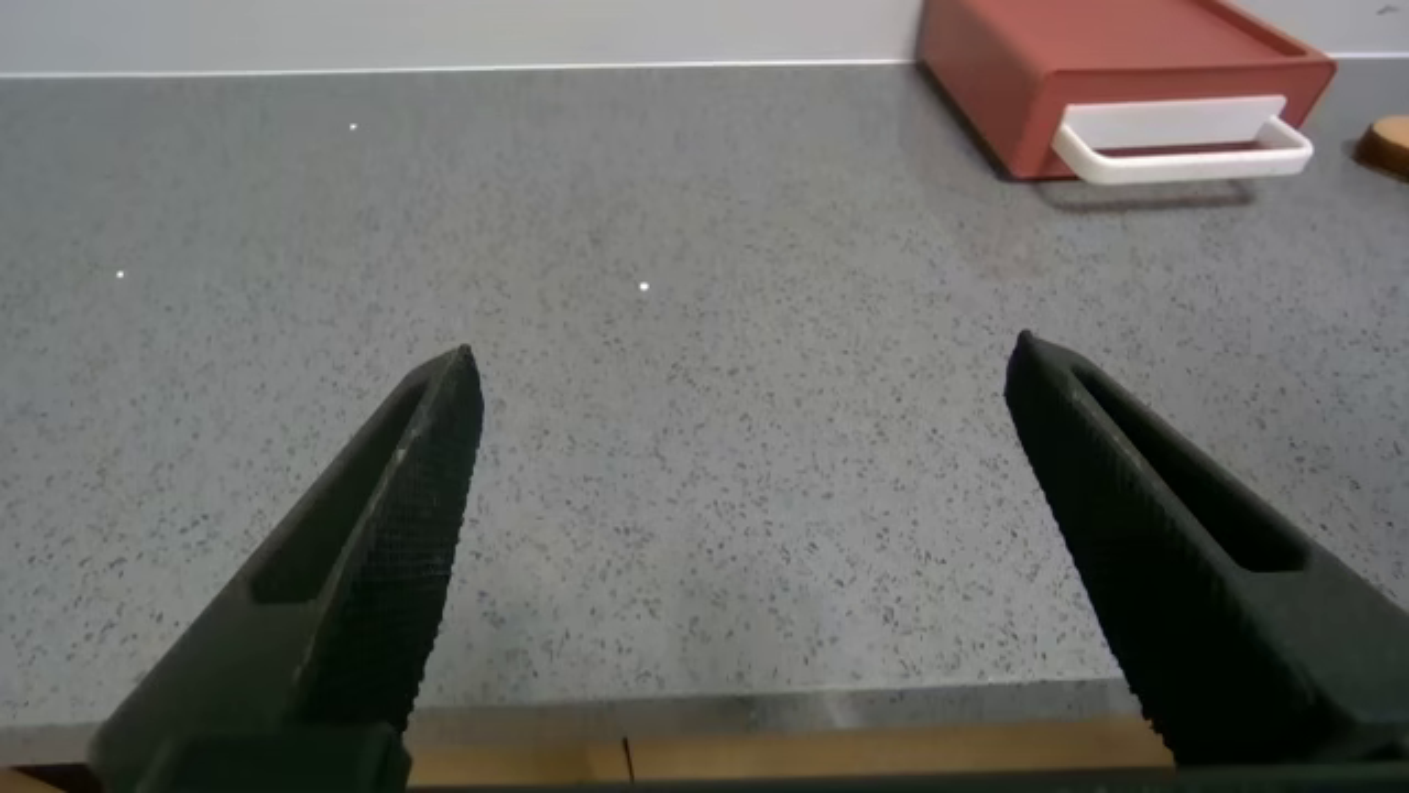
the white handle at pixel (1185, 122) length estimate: 6.1 inches.
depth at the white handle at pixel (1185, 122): 18.3 inches.
